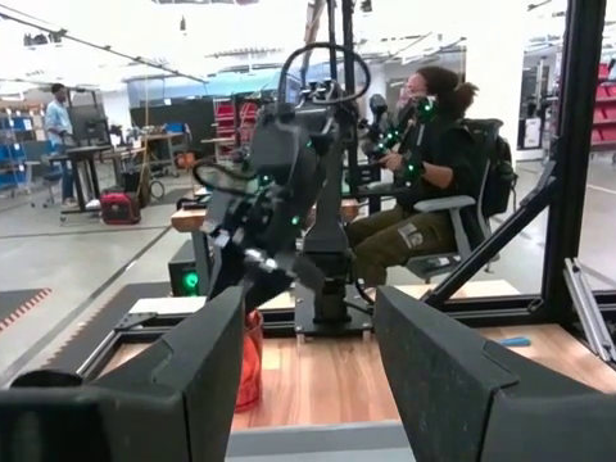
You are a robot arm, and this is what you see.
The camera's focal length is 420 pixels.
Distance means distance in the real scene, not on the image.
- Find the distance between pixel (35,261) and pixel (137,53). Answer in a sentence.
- My estimate is 2.82 m.
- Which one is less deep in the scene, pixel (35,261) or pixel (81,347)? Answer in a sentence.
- It's pixel (81,347).
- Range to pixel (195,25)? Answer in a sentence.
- That's 4.99 m.
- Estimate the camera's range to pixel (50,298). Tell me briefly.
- Close to 2.95 m.
